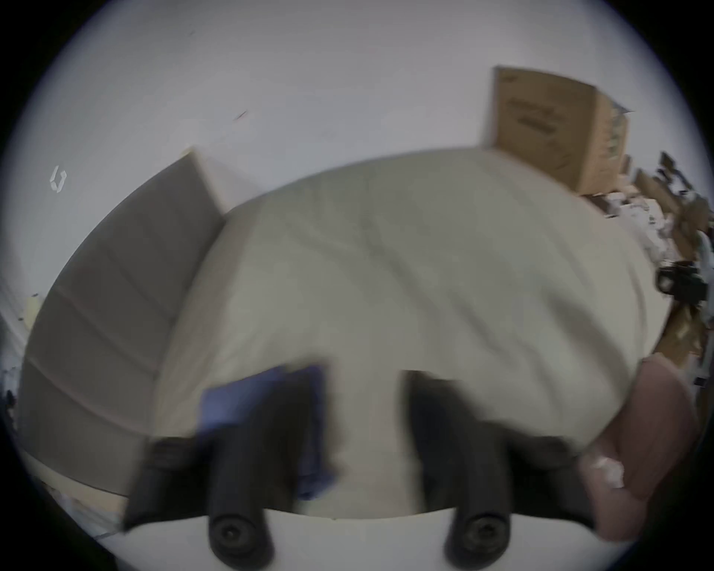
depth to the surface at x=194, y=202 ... 26.6in
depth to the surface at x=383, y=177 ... 29.0in
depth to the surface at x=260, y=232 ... 24.9in
